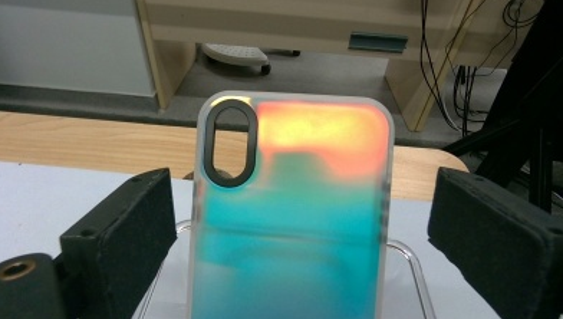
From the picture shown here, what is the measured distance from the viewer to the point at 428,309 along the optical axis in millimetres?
179

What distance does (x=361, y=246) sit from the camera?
117 mm

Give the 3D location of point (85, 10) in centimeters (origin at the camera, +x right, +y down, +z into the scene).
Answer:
(-73.7, -55.8, 115.3)

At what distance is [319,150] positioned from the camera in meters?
0.117

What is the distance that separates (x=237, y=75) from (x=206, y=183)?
1739mm

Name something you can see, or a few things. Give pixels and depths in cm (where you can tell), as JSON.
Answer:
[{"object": "clear stand", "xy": [411, 259]}, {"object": "translucent phone case", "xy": [292, 229], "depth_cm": 11.6}]

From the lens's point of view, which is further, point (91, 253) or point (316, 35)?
point (316, 35)

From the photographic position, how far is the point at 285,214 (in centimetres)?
11.6

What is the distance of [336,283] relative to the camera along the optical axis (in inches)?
4.56

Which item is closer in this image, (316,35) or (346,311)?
(346,311)

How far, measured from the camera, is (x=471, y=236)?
0.274ft

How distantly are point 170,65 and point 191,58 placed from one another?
34.6 centimetres

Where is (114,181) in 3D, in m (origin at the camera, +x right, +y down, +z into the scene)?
(-0.131, 0.017, 0.239)

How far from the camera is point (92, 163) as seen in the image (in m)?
0.283

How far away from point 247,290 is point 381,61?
2.189m

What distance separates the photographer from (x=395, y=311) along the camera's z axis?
0.177m

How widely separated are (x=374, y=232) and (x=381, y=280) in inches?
0.74

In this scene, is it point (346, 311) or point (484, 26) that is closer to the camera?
point (346, 311)
